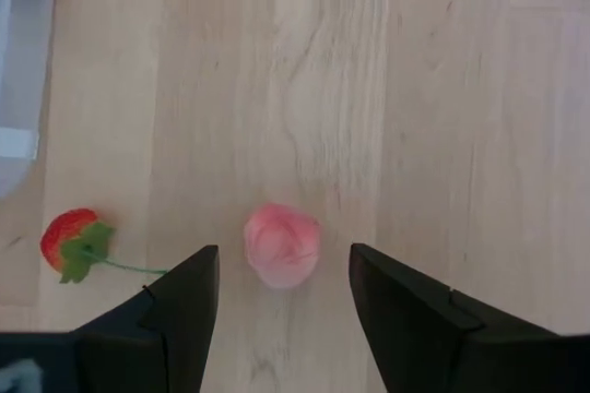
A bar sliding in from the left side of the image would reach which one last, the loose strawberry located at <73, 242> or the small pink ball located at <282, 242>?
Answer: the small pink ball
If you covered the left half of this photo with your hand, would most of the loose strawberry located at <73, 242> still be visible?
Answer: no
